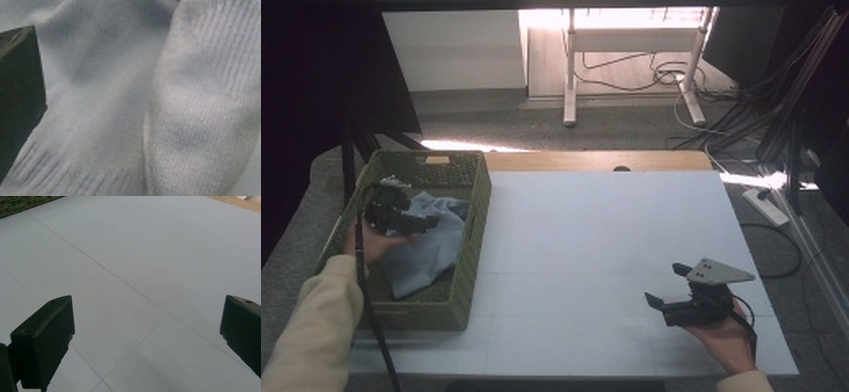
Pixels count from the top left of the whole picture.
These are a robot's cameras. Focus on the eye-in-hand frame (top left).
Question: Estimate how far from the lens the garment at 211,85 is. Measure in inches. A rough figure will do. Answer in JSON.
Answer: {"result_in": 4}

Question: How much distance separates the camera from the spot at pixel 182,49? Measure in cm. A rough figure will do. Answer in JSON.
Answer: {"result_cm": 9}

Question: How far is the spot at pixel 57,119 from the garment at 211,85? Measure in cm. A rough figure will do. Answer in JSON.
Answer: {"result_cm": 8}

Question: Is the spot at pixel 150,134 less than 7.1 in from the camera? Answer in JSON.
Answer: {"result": true}

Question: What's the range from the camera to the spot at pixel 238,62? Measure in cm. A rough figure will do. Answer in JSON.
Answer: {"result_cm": 9}

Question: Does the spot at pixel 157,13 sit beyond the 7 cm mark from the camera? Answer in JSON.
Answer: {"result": true}

